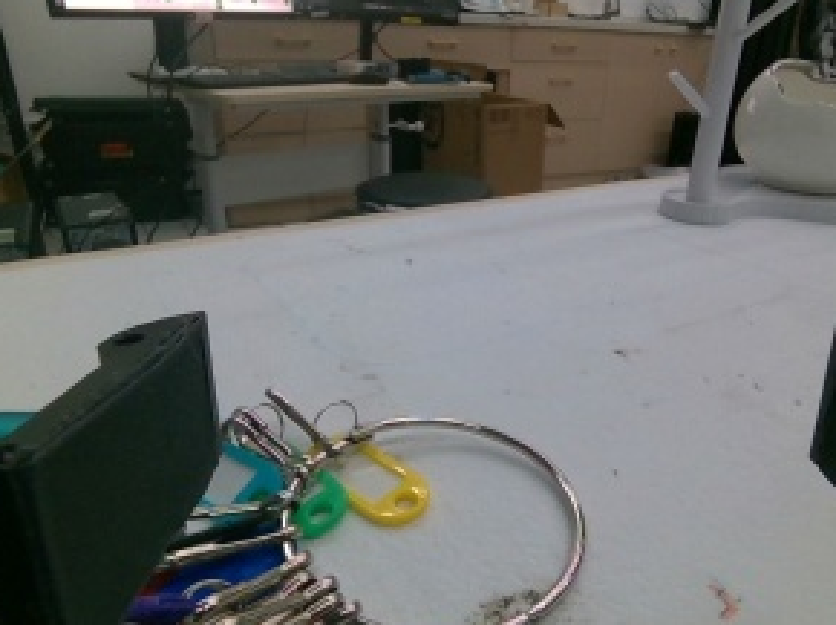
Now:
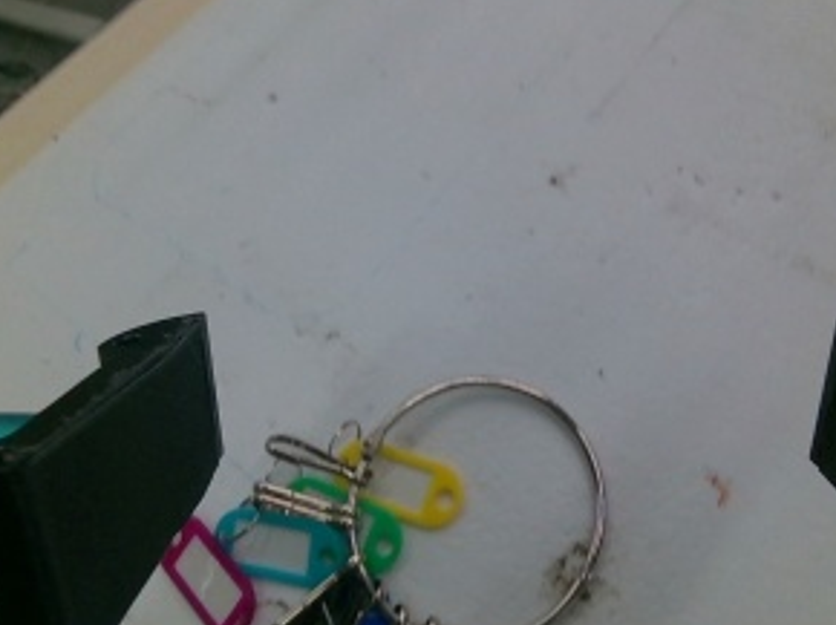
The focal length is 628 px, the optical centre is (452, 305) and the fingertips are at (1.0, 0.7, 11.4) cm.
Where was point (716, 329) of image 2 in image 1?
[751, 478]
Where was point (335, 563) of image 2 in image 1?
[264, 501]
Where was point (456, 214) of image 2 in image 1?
[521, 346]
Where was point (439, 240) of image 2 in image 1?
[498, 354]
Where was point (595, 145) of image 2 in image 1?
[664, 345]
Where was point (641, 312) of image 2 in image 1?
[673, 445]
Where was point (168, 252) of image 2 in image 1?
[271, 303]
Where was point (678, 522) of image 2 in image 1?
[664, 615]
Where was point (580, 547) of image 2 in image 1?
[533, 595]
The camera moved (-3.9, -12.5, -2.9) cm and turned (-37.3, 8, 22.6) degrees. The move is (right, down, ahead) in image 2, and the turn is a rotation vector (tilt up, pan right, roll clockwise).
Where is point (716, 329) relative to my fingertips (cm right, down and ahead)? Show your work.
Same point in image 1: (751, 478)
Lens distortion: small
Corrected for the turn = (751, 478) rotated by (37.3, -8, -22.6) degrees = (632, -56)
Shift in y = -56 - 329 = -385 px
Pixels from centre = -56 - 305 = -361 px
Depth = (focal length * move down - pixels from centre * move ahead) / shift = (628 * (-12.5) - (-361) * (-2.9)) / (-385) = (-7850 - 1046.9) / (-385) = -8896.9 / (-385) = 23.1 cm
Right of the camera = (x - centre x) * depth / focal length = (716 - 452) * 23.1 / 628 = 9.7 cm
Down from the camera = (y - centre y) * depth / focal length = (329 - 305) * 23.1 / 628 = 0.9 cm
From the fingertips = (right, down, depth) - fingertips = (9.7, 0.9, 23.1) - (1.0, 0.7, 11.4) = (8.7, 0.2, 11.7) cm
Between the fingers? no
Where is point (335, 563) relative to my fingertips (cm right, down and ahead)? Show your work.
Same point in image 1: (264, 501)
Lens distortion: small
Corrected for the turn = (264, 501) rotated by (37.3, -8, -22.6) degrees = (180, 166)
Shift in y = 166 - 563 = -397 px
Pixels from centre = 166 - 305 = -139 px
Depth = (focal length * move down - pixels from centre * move ahead) / shift = (628 * (-12.5) - (-139) * (-2.9)) / (-397) = (-7850 - 403.1) / (-397) = -8253.1 / (-397) = 20.8 cm
Right of the camera = (x - centre x) * depth / focal length = (335 - 452) * 20.8 / 628 = -3.9 cm
Down from the camera = (y - centre y) * depth / focal length = (563 - 305) * 20.8 / 628 = 8.5 cm
From the fingertips = (right, down, depth) - fingertips = (-3.9, 8.5, 20.8) - (1.0, 0.7, 11.4) = (-4.9, 7.8, 9.4) cm
Between the fingers? no
